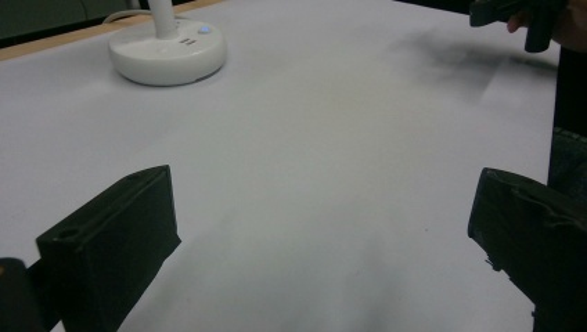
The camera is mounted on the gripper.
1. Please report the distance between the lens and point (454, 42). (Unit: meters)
0.421 meters
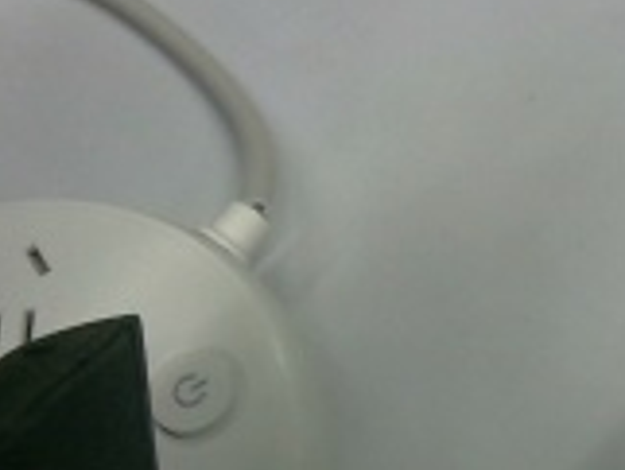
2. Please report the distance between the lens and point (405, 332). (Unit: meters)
0.185 meters
